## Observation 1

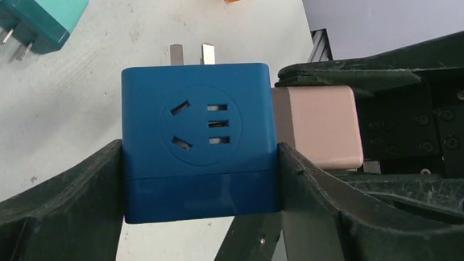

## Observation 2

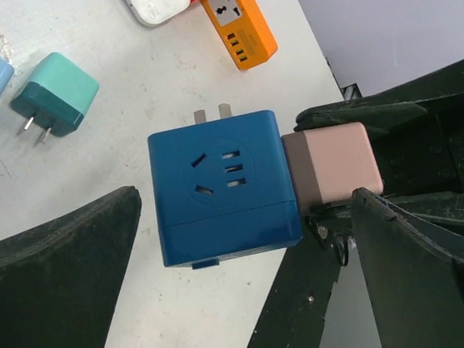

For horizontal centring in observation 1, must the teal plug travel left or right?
Right.

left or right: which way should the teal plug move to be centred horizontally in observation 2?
Right.

